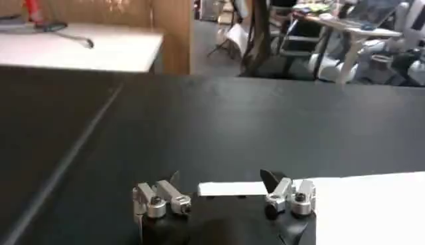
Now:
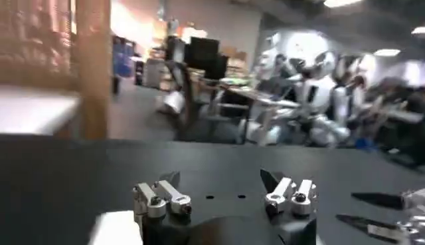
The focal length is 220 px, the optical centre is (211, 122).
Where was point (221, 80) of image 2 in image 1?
[294, 8]
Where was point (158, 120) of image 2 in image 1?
[220, 57]
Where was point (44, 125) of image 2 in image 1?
[147, 62]
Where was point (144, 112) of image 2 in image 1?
[205, 48]
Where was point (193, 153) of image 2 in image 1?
[301, 91]
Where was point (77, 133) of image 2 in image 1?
[160, 70]
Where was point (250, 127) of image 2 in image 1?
[321, 64]
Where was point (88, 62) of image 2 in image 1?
out of view
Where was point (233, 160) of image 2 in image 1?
[348, 100]
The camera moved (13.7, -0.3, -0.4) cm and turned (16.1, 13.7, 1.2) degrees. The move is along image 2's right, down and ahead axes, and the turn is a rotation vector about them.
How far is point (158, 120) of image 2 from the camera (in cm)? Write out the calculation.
In image 1: (220, 57)
Lens distortion: small
Without the rotation = (220, 57) rotated by (-16.1, -13.7, -1.2) degrees = (166, 121)
Parallax in x = 166 − 158 = 8 px, too small to triangulate
Depth by eye ≈ 356.6 cm
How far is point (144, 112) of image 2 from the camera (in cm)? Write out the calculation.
In image 1: (205, 48)
Lens distortion: small
Without the rotation = (205, 48) rotated by (-16.1, -13.7, -1.2) degrees = (151, 112)
Parallax in x = 151 − 144 = 7 px, too small to triangulate
Depth by eye ≈ 382.7 cm
